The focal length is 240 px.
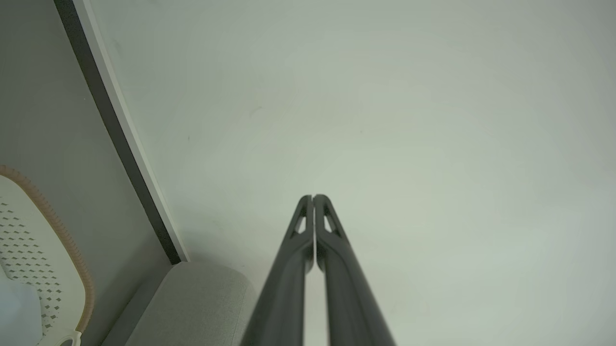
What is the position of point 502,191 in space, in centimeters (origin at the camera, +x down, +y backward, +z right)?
(2.2, -63.6, 53.4)

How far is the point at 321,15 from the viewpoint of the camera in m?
0.44

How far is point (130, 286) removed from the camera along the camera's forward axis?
2.112 feet

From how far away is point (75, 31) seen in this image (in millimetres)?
448

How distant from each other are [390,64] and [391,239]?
51.7 cm

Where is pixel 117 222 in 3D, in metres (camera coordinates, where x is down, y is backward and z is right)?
(0.104, -0.604, -0.505)

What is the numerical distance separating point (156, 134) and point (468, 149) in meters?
0.78

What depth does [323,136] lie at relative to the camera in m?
0.57

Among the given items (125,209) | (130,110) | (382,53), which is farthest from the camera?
(125,209)

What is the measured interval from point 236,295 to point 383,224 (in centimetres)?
47.0

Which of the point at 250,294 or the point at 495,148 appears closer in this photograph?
the point at 495,148

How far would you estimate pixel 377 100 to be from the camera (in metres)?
0.52

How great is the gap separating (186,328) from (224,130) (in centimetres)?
47.0

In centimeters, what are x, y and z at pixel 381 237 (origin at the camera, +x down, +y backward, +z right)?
(17.5, -75.2, 23.2)

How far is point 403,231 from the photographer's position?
735mm

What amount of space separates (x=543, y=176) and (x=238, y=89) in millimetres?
807

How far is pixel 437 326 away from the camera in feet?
3.44

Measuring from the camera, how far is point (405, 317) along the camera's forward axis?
3.331 feet

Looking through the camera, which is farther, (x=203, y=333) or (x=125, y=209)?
(x=125, y=209)

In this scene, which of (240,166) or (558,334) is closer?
(240,166)

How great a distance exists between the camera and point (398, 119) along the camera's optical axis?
54.4 cm

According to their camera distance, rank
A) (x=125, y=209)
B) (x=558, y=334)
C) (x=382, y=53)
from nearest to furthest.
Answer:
(x=382, y=53)
(x=125, y=209)
(x=558, y=334)

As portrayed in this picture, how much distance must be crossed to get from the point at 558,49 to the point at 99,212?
1.08 meters
